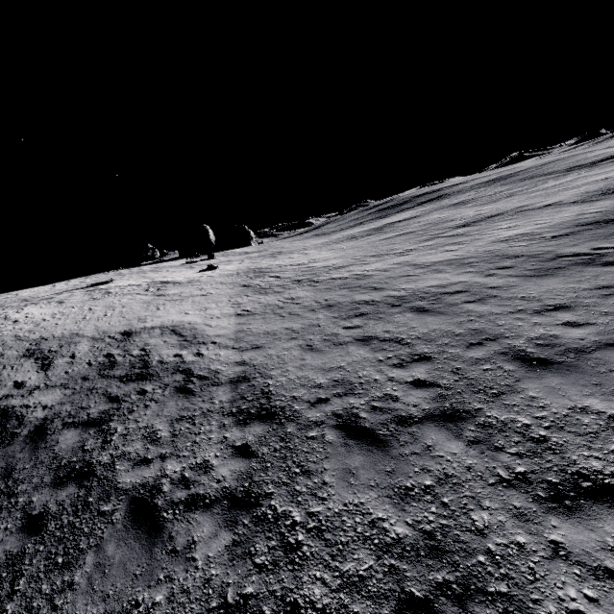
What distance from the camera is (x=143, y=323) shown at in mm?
16478

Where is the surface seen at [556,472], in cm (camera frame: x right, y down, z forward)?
(350, 232, 432)

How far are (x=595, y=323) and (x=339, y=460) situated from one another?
6848mm

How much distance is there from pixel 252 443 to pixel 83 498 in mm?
3484

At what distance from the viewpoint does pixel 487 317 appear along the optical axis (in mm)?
8913

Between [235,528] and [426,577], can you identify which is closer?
[426,577]

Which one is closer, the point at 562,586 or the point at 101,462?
the point at 562,586

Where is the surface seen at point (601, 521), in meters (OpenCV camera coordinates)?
(3.48, 2.54, 3.65)

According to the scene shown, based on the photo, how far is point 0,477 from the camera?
7.42 metres

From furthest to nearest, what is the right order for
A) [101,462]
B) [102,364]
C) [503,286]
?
1. [102,364]
2. [503,286]
3. [101,462]

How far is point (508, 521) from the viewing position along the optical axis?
392cm

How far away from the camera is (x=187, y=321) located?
616 inches

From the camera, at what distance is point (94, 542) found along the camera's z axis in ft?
17.1

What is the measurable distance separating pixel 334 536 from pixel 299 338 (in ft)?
23.2

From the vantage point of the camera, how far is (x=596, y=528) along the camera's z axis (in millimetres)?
3605

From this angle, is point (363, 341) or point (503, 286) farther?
point (503, 286)

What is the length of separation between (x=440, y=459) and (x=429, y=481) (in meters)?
0.47

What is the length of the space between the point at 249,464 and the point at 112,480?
9.81 feet

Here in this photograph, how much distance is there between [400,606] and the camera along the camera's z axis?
11.3 ft

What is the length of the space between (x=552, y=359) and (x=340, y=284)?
10999mm

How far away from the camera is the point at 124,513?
561 cm

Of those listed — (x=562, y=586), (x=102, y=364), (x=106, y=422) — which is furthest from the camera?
(x=102, y=364)

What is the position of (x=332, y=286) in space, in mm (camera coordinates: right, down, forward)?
(1392, -1095, 16721)
